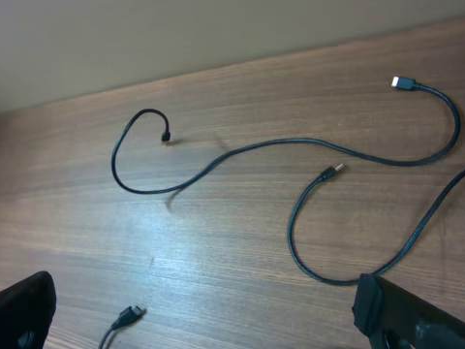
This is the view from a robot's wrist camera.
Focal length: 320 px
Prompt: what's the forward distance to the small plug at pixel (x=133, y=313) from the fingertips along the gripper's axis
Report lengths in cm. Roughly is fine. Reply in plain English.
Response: Measured along the approach axis, the fingertips are short of the small plug at pixel (x=133, y=313) by 26 centimetres.

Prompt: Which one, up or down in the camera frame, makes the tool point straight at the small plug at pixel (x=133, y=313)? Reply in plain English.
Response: In the wrist camera image, pointing straight at the small plug at pixel (x=133, y=313) requires the gripper to move down.

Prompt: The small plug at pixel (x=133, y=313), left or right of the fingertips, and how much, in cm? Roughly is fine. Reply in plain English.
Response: Taken left-right from the claw, the small plug at pixel (x=133, y=313) is located 12 centimetres to the left.

